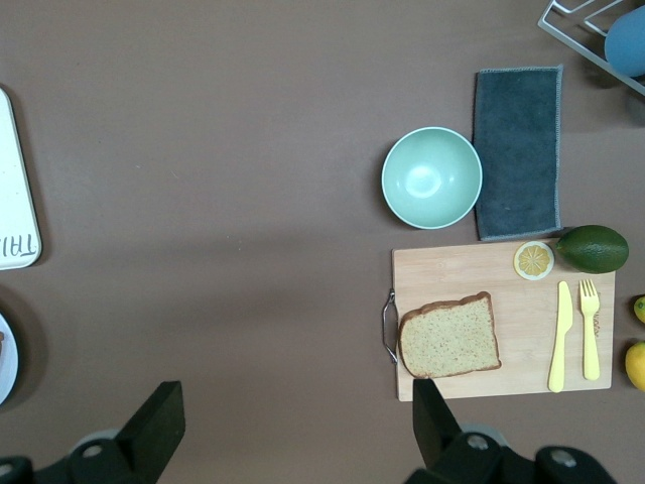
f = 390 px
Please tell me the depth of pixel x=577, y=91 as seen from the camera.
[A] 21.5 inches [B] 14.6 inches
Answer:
A
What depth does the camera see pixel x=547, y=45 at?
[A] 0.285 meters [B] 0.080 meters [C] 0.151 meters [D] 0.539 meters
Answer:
D
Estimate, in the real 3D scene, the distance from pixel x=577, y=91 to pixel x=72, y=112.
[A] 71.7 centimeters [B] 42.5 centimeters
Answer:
A
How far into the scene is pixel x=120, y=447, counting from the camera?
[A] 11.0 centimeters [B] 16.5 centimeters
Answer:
A
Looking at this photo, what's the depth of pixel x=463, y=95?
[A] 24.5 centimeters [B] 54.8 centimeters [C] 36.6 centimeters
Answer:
B
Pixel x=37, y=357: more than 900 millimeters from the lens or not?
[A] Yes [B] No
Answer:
B
